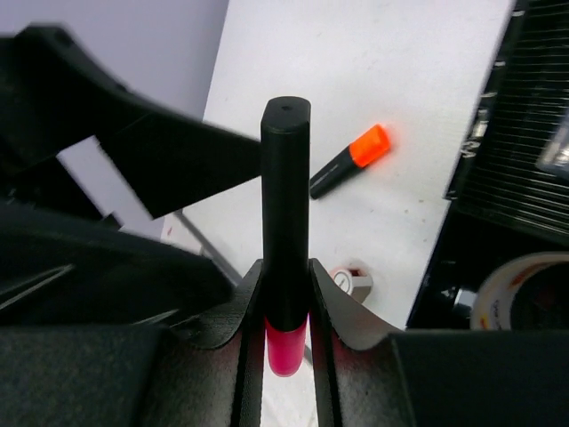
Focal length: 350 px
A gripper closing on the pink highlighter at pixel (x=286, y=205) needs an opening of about 13 mm.
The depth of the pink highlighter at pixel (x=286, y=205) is 92 mm.
